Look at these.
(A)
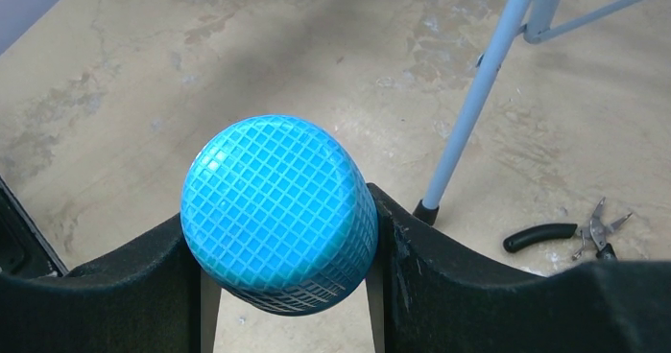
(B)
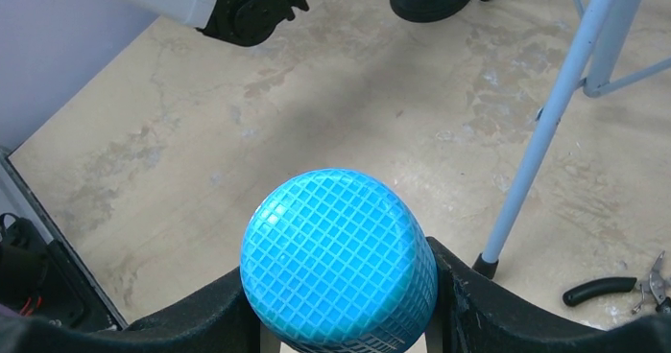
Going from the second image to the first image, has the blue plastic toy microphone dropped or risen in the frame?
risen
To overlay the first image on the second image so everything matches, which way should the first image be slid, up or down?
down
